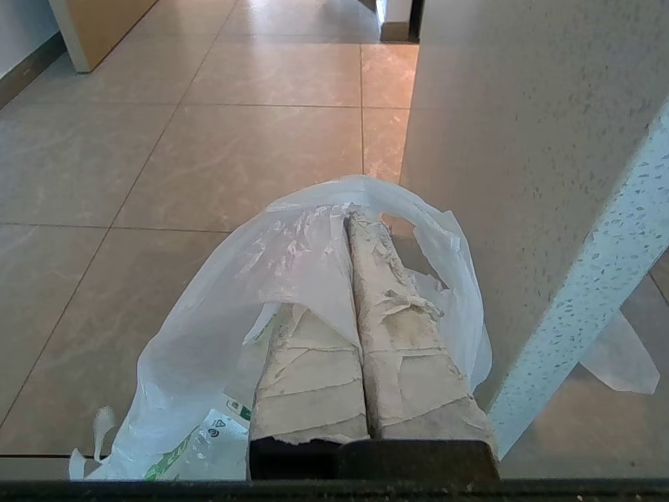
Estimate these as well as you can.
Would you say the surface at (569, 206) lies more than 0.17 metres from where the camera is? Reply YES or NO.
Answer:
YES.
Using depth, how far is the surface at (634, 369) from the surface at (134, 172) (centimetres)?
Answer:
122.2 centimetres.
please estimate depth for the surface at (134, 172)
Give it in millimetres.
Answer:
1202 millimetres.
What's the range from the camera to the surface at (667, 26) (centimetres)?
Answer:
18.5 centimetres.
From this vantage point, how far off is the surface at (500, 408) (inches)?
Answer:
14.2 inches.
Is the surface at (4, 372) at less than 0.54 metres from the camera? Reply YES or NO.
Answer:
NO.
